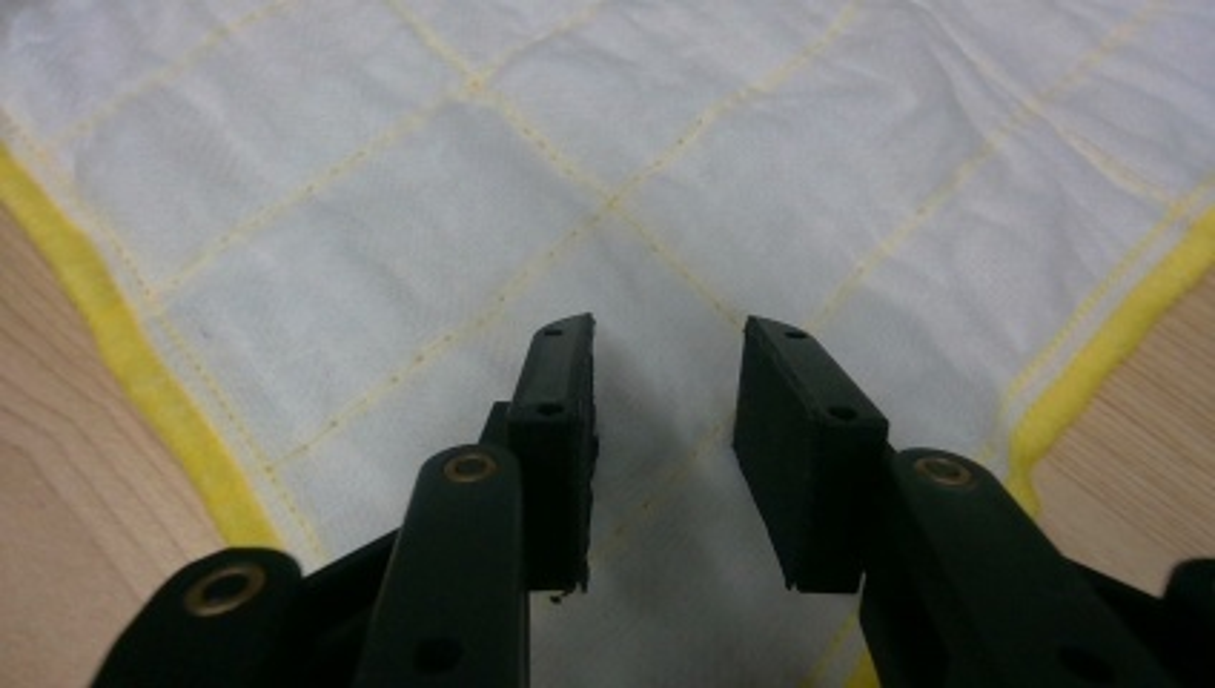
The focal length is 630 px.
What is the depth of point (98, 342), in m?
0.141
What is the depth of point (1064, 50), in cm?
17.6
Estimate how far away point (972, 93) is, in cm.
17.0
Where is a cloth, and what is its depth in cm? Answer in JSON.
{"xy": [356, 184], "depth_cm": 15.6}
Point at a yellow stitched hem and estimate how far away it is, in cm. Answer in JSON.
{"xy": [159, 394], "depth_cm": 13.6}
